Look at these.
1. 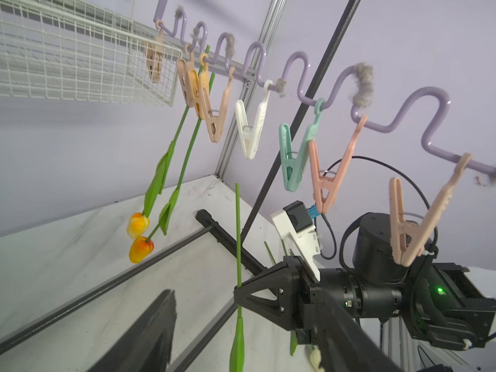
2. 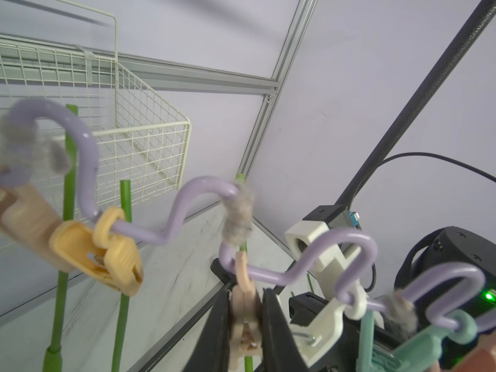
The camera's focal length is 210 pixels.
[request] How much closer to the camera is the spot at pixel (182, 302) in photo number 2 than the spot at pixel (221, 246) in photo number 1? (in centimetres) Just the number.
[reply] 12.9
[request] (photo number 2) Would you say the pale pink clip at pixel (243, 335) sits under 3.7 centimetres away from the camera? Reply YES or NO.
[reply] NO
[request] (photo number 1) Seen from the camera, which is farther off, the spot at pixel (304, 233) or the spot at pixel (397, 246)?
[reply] spot at pixel (304, 233)
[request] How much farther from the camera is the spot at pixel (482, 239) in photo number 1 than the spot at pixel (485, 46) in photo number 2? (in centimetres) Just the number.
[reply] 14.0
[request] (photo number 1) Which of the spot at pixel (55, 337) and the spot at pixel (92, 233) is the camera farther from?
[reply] spot at pixel (92, 233)
